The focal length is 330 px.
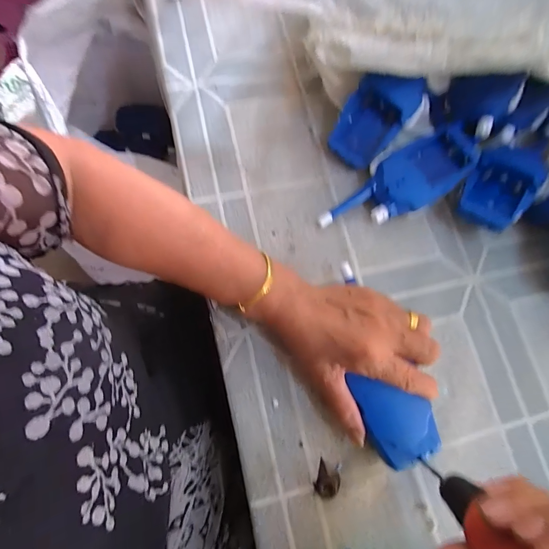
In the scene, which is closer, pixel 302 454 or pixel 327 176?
pixel 302 454

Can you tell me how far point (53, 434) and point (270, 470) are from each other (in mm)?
173

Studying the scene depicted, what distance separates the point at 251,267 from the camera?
0.888 feet

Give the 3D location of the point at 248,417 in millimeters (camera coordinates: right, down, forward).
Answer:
(-22, 122, 282)

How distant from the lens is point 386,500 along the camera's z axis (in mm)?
275

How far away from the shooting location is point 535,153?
334 mm

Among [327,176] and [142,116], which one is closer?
[327,176]

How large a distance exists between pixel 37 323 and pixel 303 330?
0.17 metres

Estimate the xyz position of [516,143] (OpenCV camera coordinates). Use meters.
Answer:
(0.247, -0.134, 0.337)

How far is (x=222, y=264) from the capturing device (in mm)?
268

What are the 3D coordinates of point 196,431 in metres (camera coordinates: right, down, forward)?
(-0.069, 0.141, 0.297)

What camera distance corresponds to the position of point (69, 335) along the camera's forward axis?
0.19 metres

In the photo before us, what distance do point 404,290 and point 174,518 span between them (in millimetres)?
275

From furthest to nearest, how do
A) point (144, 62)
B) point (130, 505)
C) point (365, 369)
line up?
point (144, 62) → point (365, 369) → point (130, 505)

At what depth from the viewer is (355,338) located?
24.4 cm

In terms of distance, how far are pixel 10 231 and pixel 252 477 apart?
0.25 meters

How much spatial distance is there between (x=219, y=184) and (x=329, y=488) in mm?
289

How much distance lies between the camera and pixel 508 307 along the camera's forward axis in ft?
1.07

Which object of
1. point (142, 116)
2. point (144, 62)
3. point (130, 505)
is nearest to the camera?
point (130, 505)

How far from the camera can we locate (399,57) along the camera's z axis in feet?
0.92

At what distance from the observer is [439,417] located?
29.1cm

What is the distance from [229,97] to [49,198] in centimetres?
22.2

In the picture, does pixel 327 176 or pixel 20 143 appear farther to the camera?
pixel 327 176
